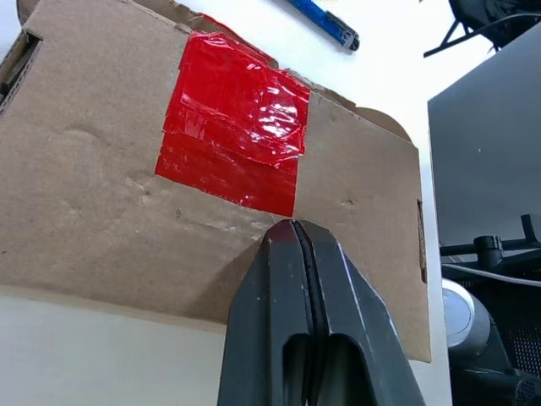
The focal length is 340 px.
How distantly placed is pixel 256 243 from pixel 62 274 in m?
0.05

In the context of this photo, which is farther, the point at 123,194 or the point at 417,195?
the point at 417,195

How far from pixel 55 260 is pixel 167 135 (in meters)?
0.04

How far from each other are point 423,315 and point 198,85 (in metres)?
0.12

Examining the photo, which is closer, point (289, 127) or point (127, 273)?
point (127, 273)

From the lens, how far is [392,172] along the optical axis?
0.14 meters

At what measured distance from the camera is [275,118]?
117mm

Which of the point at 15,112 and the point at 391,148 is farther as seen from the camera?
the point at 391,148

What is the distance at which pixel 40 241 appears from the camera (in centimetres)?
7.6

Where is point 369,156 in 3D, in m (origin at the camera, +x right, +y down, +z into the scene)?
(0.040, -0.019, 0.133)

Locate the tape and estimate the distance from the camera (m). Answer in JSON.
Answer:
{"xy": [237, 123], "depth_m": 0.109}

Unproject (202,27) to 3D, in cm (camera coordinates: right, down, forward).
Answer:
(-2.4, -6.2, 11.5)

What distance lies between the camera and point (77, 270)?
0.255ft

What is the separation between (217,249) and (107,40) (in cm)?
6.9

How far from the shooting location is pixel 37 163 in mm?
80

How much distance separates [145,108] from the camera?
9.6cm

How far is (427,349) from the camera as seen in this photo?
0.397 ft

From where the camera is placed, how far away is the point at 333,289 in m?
0.07
